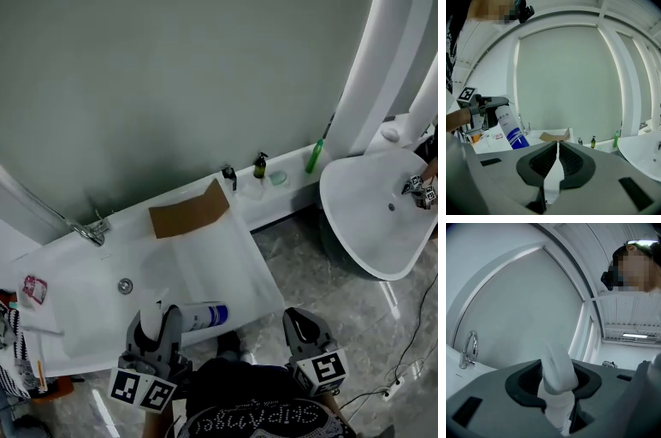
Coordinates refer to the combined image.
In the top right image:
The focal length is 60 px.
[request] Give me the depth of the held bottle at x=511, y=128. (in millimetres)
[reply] Roughly 184 mm from the viewpoint.
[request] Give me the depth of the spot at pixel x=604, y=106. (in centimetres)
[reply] The depth is 69.1 cm.
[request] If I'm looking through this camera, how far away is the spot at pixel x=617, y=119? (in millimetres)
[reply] About 660 mm.
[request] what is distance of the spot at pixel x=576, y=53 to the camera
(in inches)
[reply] Somewhere near 27.8 in.
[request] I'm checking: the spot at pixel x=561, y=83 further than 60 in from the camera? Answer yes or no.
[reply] no
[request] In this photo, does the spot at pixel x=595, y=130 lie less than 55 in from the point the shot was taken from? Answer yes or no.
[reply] yes
